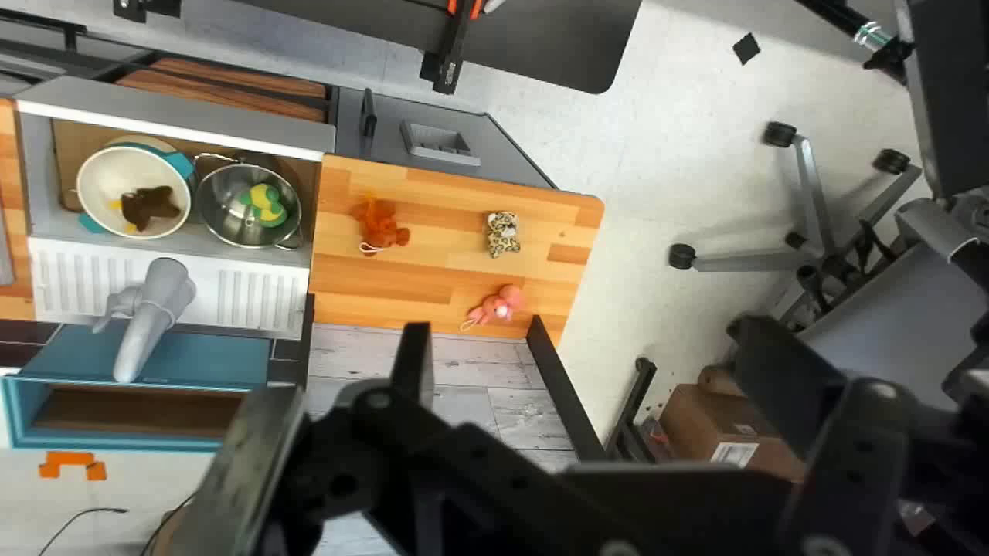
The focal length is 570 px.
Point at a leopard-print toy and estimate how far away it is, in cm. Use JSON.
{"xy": [503, 221], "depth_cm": 74.5}
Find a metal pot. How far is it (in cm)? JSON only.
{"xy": [225, 213], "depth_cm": 77.3}
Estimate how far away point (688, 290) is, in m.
1.49
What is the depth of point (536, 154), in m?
1.26
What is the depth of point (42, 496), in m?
1.52
